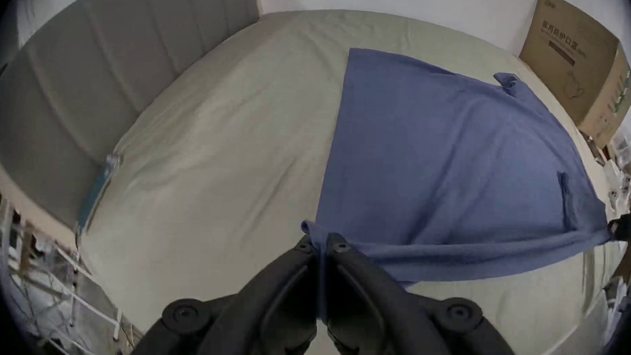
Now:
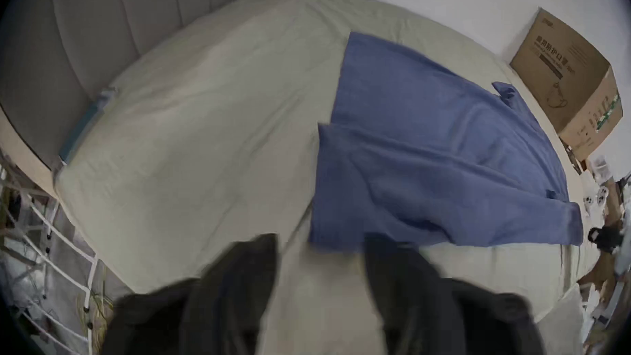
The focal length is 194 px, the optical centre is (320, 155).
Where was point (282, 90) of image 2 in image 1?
[271, 158]
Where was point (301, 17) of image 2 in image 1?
[293, 49]
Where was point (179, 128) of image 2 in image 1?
[178, 208]
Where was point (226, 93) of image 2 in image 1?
[217, 166]
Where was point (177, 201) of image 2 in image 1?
[185, 283]
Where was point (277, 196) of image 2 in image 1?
hidden
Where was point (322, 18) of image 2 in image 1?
[315, 47]
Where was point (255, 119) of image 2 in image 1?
[245, 198]
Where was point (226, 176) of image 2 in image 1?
[224, 263]
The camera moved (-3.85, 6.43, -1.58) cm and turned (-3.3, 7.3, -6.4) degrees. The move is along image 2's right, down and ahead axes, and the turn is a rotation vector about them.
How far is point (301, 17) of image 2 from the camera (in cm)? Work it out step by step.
In image 1: (293, 49)
Lens distortion: too large to triangulate
Depth ≈ 40.8 cm
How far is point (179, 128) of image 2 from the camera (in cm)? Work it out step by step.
In image 1: (178, 208)
Lens distortion: too large to triangulate
Depth ≈ 18.3 cm
